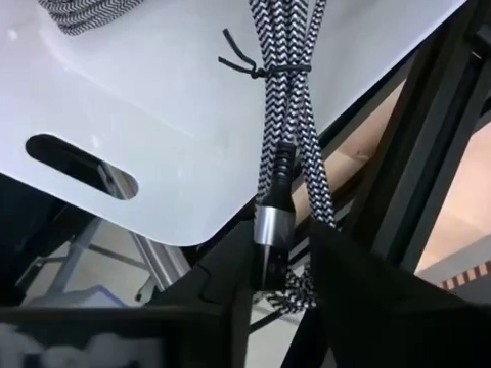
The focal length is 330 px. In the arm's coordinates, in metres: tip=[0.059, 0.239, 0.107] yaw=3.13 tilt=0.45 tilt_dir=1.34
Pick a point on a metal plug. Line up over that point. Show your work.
Metal plug: pixel (269, 221)
Where the gripper would land: (289, 238)
Offset right in the picture ≈ -0.006 m
Offset up in the picture ≈ 0.014 m
Picture right, in the arm's axes = (cos(yaw), sin(yaw)) = (cos(3.13), sin(3.13)) = (-1.000, 0.012)
Picture up, in the arm's axes = (-sin(yaw), cos(yaw)) = (-0.012, -1.000)
Move = offset right * picture right + offset up * picture up = -0.006 * (-1.000, 0.012) + 0.014 * (-0.012, -1.000) = (0.006, -0.014) m
New position = tip + move = (0.059, 0.239) + (0.006, -0.014) = (0.065, 0.225) m
Distance to move = sqrt(0.006^2 + (-0.014)^2) = 0.015 m
Lined up to begin with (within 0.02 m)? 0.015 < 0.02, so yes
